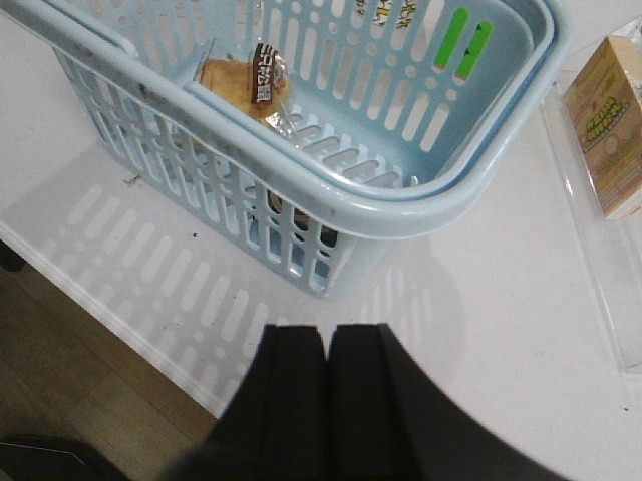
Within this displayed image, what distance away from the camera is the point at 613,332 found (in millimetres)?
408

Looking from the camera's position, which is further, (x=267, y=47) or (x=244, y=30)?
(x=244, y=30)

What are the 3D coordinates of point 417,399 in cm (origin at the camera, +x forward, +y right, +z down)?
(8.2, 1.7, 2.8)

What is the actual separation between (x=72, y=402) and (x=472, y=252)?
1.00m

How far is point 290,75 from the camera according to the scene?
0.47 m

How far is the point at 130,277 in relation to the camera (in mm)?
379

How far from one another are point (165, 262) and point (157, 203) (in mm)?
55

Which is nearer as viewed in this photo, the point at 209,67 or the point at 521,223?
the point at 209,67

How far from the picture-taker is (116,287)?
1.224 ft

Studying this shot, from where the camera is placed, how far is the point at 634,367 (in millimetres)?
394

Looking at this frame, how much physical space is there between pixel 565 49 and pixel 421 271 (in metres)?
0.20

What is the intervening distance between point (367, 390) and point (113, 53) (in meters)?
0.21

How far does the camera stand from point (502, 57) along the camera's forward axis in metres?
0.34

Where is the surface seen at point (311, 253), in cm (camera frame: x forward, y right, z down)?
(31.3, -0.4, 1.5)

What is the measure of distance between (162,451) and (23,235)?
827 millimetres

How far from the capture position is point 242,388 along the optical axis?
3.53 inches

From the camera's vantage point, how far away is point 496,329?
1.300 ft

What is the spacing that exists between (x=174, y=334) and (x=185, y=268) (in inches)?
2.09

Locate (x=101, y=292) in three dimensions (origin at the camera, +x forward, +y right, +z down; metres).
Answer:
(0.370, -0.161, 0.047)

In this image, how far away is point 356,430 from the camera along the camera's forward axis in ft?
0.26

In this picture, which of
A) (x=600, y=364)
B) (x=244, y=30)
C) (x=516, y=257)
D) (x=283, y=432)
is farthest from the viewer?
(x=244, y=30)

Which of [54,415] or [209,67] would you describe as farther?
[54,415]

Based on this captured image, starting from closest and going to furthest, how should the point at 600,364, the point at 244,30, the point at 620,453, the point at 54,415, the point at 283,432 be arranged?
the point at 283,432, the point at 620,453, the point at 600,364, the point at 244,30, the point at 54,415
